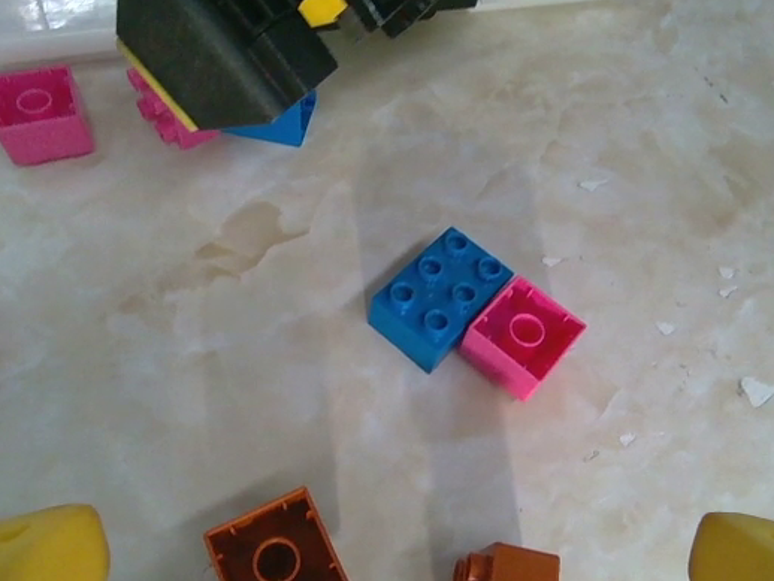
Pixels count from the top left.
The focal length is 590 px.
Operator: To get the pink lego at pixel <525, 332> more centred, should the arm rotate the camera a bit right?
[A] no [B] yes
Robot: B
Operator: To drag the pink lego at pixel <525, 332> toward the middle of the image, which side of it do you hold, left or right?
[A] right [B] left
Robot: B
